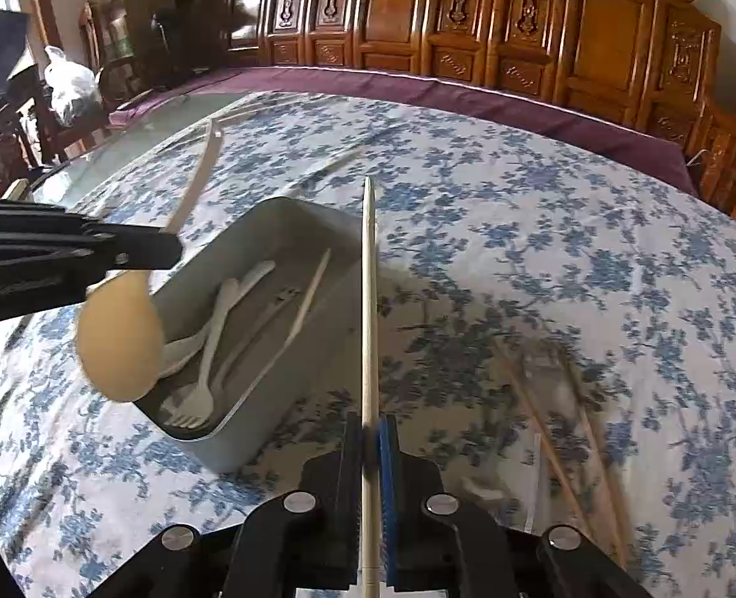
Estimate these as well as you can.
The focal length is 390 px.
The chopsticks seen at (547, 435) and the surface at (69, 124) are 202 cm apart.
The surface at (613, 415) and the surface at (607, 279) are 15 cm apart.
The surface at (646, 574) and the surface at (472, 146) are 52 cm apart.
